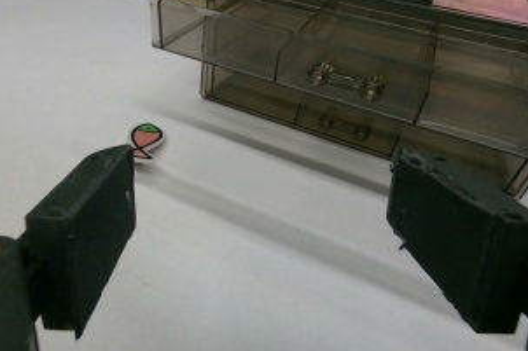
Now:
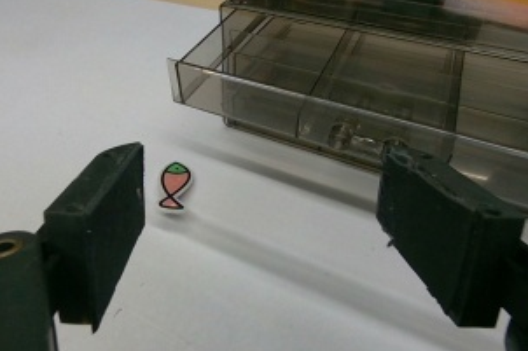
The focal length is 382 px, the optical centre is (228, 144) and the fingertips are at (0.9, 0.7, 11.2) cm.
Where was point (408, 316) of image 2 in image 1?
[377, 272]
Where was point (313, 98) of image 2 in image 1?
[298, 33]
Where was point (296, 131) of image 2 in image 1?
[274, 76]
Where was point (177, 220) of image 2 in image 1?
[144, 173]
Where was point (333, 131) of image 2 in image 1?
[311, 69]
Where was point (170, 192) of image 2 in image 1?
[139, 145]
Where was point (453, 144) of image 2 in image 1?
[431, 81]
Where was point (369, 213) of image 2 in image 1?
[344, 182]
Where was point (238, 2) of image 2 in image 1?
out of view
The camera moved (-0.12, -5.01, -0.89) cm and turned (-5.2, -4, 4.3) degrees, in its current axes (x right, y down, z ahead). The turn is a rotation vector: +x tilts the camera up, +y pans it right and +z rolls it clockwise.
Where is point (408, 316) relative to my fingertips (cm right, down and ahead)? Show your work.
Match in image 1: (377, 272)
Lens distortion: small
Corrected for the turn = (377, 272) rotated by (5.2, 4, -4.3) degrees = (413, 225)
Parallax in y = 225 - 316 = -91 px
Pixels from centre = 225 - 144 = 81 px
Depth = (focal length * move down - pixels from centre * move ahead) / parallax = (382 * (-5.01) - 81 * (-0.89)) / (-91) = (-1913.82 - (-72.09)) / (-91) = -1841.73 / (-91) = 20.2 cm
Right of the camera = (x - centre x) * depth / focal length = (408 - 228) * 20.2 / 382 = 9.5 cm
Down from the camera = (y - centre y) * depth / focal length = (316 - 144) * 20.2 / 382 = 9.1 cm
From the fingertips = (right, down, depth) - fingertips = (9.5, 9.1, 20.2) - (0.9, 0.7, 11.2) = (8.6, 8.4, 9.0) cm
Would closing now pinch that exact spot? no
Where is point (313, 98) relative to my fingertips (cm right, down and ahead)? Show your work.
Match in image 1: (298, 33)
Lens distortion: small
Corrected for the turn = (298, 33) rotated by (5.2, 4, -4.3) degrees = (318, -14)
Parallax in y = -14 - 98 = -112 px
Pixels from centre = -14 - 144 = -158 px
Depth = (focal length * move down - pixels from centre * move ahead) / parallax = (382 * (-5.01) - (-158) * (-0.89)) / (-112) = (-1913.82 - 140.62) / (-112) = -2054.44 / (-112) = 18.3 cm
Right of the camera = (x - centre x) * depth / focal length = (313 - 228) * 18.3 / 382 = 4.1 cm
Down from the camera = (y - centre y) * depth / focal length = (98 - 144) * 18.3 / 382 = -2.2 cm
From the fingertips = (right, down, depth) - fingertips = (4.1, -2.2, 18.3) - (0.9, 0.7, 11.2) = (3.2, -2.9, 7.1) cm
Would closing now pinch that exact spot? no
